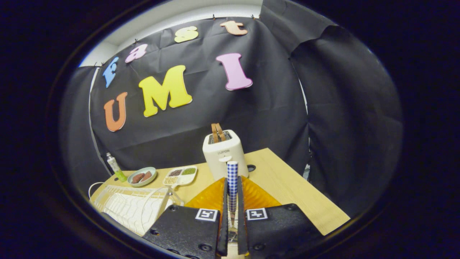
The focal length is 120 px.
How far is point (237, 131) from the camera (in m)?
0.654
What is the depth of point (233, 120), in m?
0.641
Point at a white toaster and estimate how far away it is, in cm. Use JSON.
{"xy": [224, 153], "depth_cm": 30.6}
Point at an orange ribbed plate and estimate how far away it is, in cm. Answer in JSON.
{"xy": [257, 196], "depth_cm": 8.7}
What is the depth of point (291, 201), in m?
0.209
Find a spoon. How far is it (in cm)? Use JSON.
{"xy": [232, 183], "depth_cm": 11.7}
